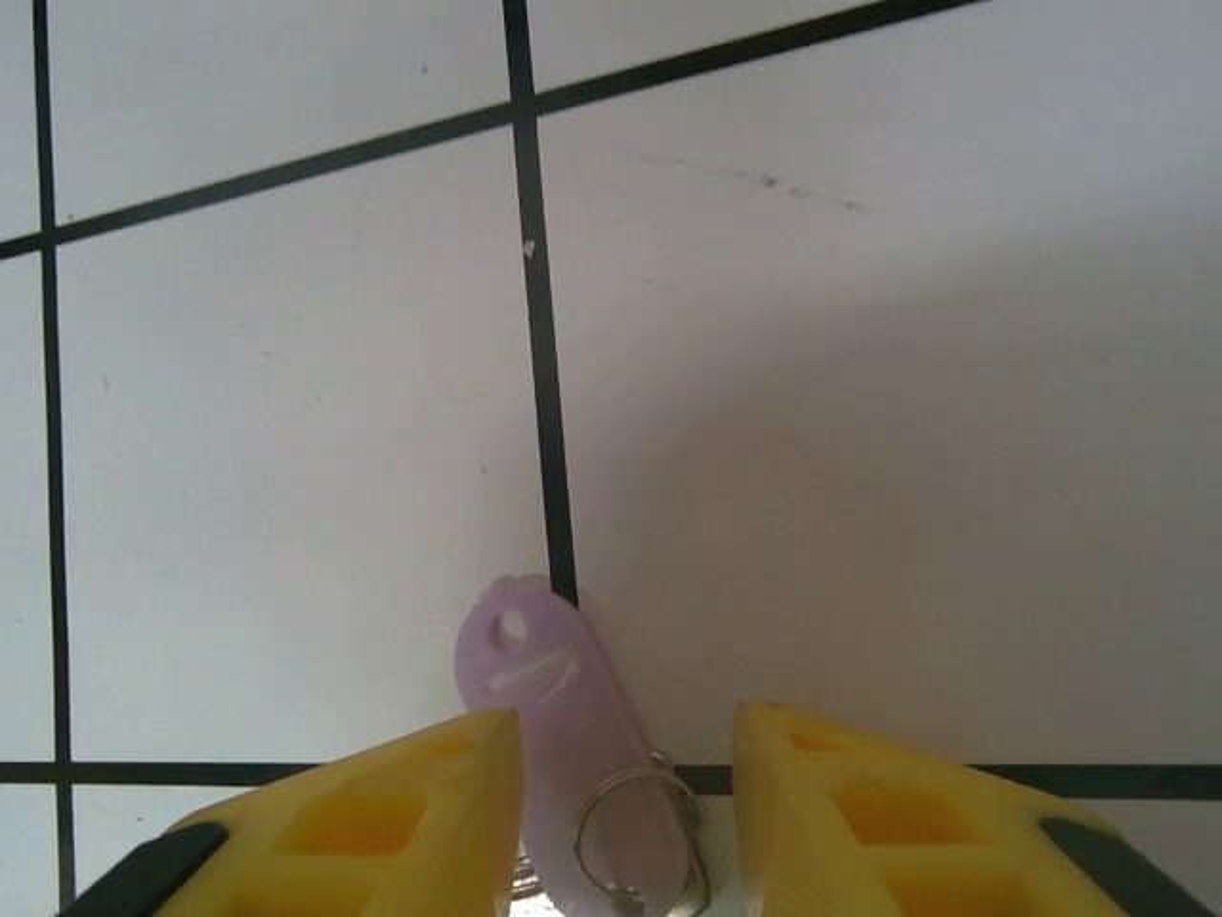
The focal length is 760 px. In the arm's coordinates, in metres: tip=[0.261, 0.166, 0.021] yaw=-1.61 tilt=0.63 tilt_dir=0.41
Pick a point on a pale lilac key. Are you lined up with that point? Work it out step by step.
Pale lilac key: pixel (527, 654)
Spot straight below the gripper: (652, 723)
Error right in the picture ≈ -0.017 m
Error up in the picture ≈ 0.009 m
Picture right, in the arm's axes = (cos(yaw), sin(yaw)) = (cos(-1.61), sin(-1.61)) = (-0.039, -0.999)
Picture up, in the arm's axes = (-sin(yaw), cos(yaw)) = (0.999, -0.039)
Move = error right × picture right + error up × picture up = -0.017 × (-0.039, -0.999) + 0.009 × (0.999, -0.039) = (0.010, 0.017) m
Target = tip + move = (0.261, 0.166) + (0.010, 0.017) = (0.271, 0.183) m
Distance to move = √(0.010² + 0.017²) = 0.01972 m
Lined up (within 0.02 m)? 0.01972 < 0.02, so yes
